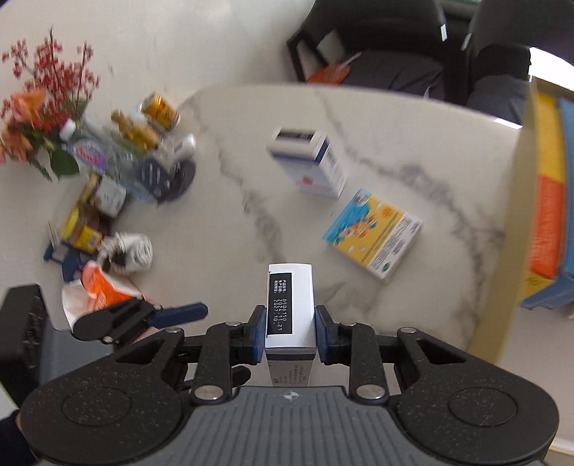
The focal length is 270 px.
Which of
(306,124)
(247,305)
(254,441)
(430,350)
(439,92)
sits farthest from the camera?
(439,92)

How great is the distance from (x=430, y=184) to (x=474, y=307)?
0.140 meters

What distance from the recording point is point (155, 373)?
2.32 inches

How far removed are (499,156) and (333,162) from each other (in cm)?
20.4

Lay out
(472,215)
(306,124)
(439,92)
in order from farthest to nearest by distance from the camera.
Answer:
(439,92) > (306,124) > (472,215)

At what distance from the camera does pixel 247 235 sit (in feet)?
1.143

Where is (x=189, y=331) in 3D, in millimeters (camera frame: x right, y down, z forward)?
(-128, 128, 328)

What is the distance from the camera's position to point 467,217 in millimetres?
239

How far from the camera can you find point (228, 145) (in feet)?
1.458

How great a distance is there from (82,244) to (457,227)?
638 mm

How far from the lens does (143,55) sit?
0.472 m

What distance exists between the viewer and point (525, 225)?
131 millimetres

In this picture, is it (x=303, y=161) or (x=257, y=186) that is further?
(x=257, y=186)

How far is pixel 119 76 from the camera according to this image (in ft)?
1.489

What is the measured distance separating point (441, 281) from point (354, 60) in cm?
95.6

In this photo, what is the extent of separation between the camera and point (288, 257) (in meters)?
0.311

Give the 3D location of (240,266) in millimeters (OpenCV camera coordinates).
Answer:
(-57, 41, 334)

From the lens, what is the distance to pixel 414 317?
0.227 metres

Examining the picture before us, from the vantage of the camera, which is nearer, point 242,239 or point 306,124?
point 242,239

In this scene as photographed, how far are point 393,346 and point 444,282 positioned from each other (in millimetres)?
182

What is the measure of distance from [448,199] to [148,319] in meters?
0.319

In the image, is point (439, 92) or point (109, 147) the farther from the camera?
point (439, 92)

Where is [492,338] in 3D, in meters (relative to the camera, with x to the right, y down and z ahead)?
(0.127, 0.063, 0.126)
